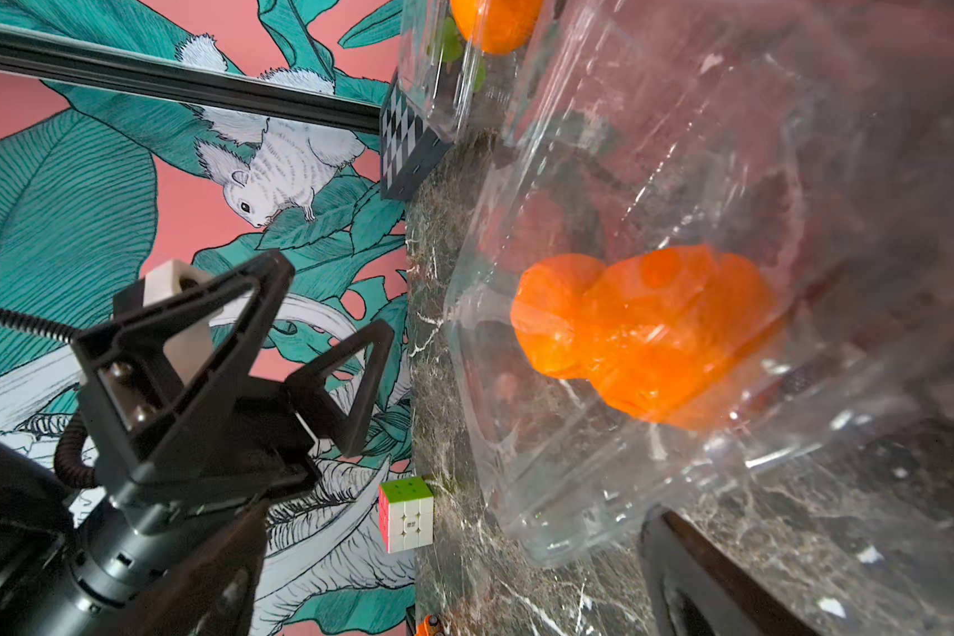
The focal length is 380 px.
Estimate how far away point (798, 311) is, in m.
0.12
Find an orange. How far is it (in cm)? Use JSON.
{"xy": [506, 19], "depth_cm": 22.0}
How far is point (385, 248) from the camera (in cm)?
62.1
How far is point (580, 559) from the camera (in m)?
0.21
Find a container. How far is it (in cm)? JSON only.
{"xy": [748, 132], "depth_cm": 13.4}
